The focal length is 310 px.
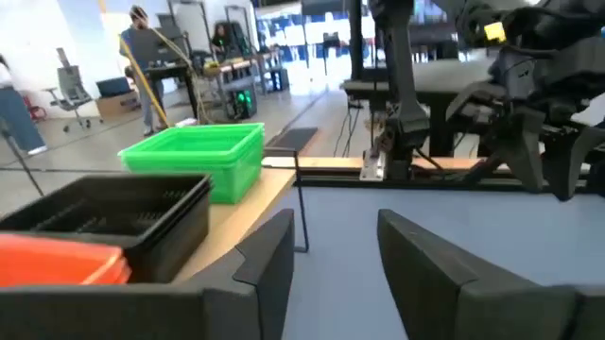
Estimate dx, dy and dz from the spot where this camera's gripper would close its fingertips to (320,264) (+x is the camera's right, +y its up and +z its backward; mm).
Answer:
(15, -126, -371)

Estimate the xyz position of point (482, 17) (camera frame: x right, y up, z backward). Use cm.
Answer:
(22.0, 19.3, -37.5)

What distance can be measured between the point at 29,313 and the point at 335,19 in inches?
213.61

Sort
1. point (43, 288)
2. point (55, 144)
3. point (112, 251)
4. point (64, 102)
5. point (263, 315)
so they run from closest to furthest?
1. point (43, 288)
2. point (263, 315)
3. point (112, 251)
4. point (55, 144)
5. point (64, 102)

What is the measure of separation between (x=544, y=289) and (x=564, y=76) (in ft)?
1.13

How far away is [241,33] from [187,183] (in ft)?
16.50

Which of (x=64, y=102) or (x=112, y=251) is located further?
(x=64, y=102)

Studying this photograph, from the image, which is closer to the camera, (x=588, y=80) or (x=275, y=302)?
(x=275, y=302)

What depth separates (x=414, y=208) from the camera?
1.954 feet

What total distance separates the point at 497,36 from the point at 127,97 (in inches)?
238.32

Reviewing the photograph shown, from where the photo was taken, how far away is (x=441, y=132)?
2.646 ft

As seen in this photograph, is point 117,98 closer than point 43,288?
No

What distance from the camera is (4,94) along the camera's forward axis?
383.5cm

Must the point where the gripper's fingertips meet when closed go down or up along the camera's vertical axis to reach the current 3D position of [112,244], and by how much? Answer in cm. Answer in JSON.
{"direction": "down", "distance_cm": 3.0}

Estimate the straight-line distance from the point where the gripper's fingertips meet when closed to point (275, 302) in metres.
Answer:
0.04

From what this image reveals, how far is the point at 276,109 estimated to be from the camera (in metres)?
4.84

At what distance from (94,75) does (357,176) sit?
591.0cm

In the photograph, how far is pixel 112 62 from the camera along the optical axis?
515.4 centimetres

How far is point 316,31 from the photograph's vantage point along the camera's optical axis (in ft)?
16.09

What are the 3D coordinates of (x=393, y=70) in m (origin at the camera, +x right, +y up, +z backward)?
(0.175, 0.202, -0.600)

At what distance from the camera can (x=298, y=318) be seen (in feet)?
1.29

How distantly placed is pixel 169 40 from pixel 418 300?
15.852ft

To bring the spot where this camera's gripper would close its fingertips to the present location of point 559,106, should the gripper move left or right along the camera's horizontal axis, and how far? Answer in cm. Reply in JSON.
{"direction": "right", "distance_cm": 24.1}

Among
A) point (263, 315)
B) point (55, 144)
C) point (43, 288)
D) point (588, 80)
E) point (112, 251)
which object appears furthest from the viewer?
point (55, 144)

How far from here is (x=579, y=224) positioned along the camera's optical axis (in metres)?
0.50

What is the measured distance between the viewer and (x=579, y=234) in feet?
1.56

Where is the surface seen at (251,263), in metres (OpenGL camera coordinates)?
(-0.012, -0.020, -0.067)
